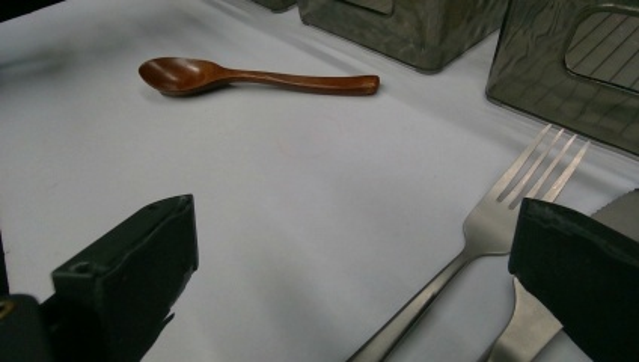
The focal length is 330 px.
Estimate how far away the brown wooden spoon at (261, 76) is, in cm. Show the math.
Physical size ≈ 17.5 cm
Opposite edges: (140, 76), (377, 76)
Size in pixels = 377 - 140 = 237 px
Distance = focal length · physical size / size in pixels = 330 · 17.5 / 237 = 24.4 cm
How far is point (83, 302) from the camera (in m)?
0.051
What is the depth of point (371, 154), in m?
0.181
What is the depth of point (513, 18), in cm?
16.0
